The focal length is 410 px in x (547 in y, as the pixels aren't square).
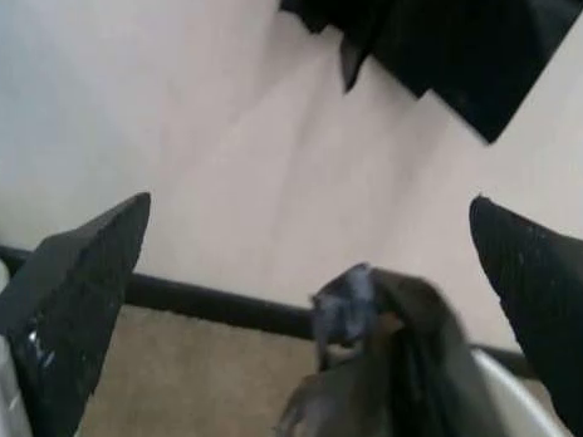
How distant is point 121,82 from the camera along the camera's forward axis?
45.7 centimetres

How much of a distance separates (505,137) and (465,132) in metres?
0.060

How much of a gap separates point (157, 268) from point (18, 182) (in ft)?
0.664

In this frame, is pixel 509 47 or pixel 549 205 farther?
pixel 549 205

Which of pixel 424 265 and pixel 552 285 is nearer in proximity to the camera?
pixel 552 285

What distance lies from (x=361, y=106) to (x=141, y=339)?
1.332ft

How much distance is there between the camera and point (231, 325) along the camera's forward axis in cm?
68.1

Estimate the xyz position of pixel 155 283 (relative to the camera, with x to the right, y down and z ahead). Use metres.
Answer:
(-0.209, 0.074, 0.617)

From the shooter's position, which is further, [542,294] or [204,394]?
[204,394]

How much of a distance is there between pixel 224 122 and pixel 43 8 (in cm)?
21.2

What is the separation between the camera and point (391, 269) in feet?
2.230

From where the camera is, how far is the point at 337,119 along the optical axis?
526mm

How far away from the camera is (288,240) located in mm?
618

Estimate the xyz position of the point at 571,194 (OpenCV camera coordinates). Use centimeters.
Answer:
(43.4, -2.9, 64.6)

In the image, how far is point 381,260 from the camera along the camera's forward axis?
2.189 feet

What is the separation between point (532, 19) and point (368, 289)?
0.822ft

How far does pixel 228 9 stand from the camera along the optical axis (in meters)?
0.432

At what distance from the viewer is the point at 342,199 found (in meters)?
0.593

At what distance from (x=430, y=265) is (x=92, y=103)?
541 millimetres

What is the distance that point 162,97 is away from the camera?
47.4 centimetres

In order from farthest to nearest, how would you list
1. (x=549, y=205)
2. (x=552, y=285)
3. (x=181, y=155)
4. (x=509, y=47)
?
(x=549, y=205), (x=181, y=155), (x=509, y=47), (x=552, y=285)

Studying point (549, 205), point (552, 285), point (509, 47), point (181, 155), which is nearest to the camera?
point (552, 285)

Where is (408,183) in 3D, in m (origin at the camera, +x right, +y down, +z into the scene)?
(0.169, -0.038, 0.595)
